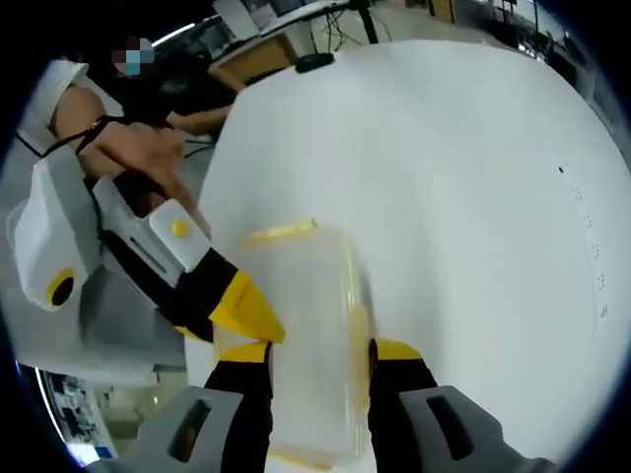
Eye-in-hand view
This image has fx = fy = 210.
Point (438,292) is how far from the camera?
Answer: 161mm
Which one is closer to the lens, point (171,186) or point (225,241), in this image?
Answer: point (171,186)
Point (272,318) or point (334,138): which one is farther away from the camera?
Answer: point (334,138)
Of point (424,169) and point (143,197), which has the smaller depth?
Answer: point (143,197)
